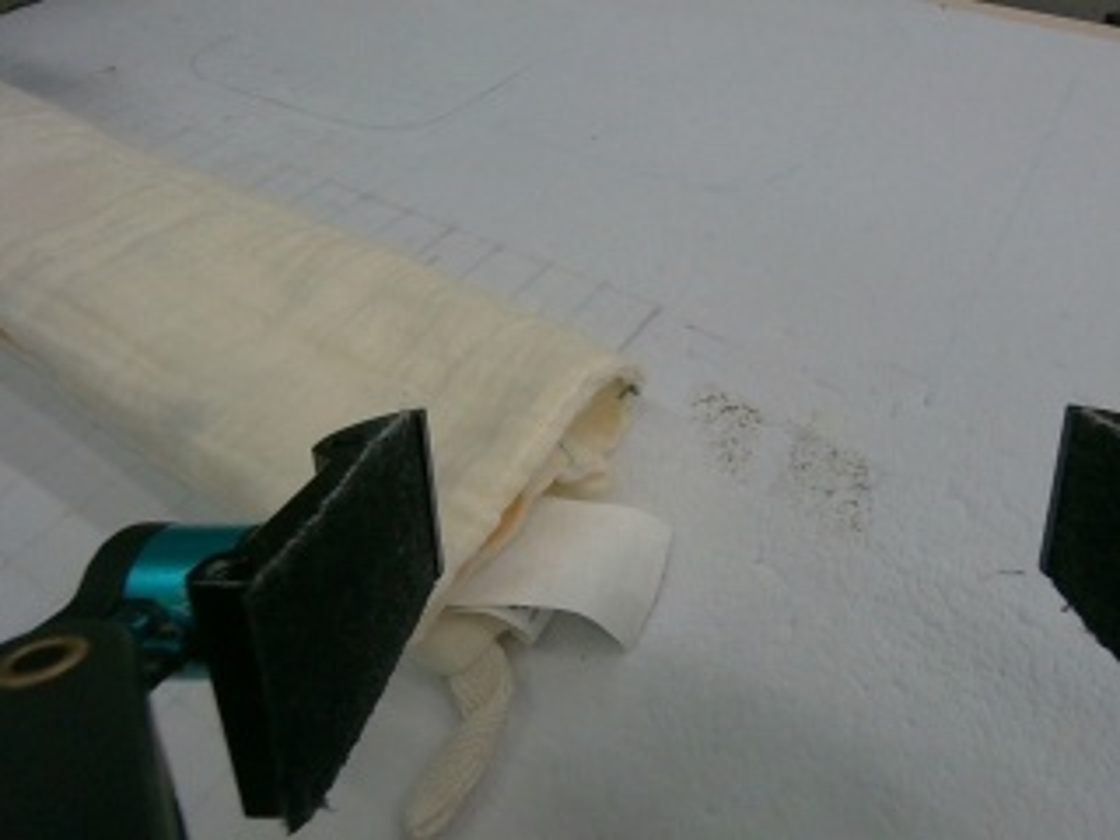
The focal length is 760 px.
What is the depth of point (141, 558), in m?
0.074
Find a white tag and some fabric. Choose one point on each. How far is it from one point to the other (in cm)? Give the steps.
White tag: at (582, 565), depth ~ 15.6 cm
Fabric: at (232, 327), depth ~ 18.1 cm
Offset in the image plane ~ 10.1 cm
Depth offset = 18.1 - 15.6 = 2.5 cm
Total distance = sqrt(offset in the image plane**2 + depth offset**2) = sqrt(10.1**2 + 2.5**2) = 10.4 cm
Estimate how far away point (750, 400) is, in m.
0.191
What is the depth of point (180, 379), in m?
0.170
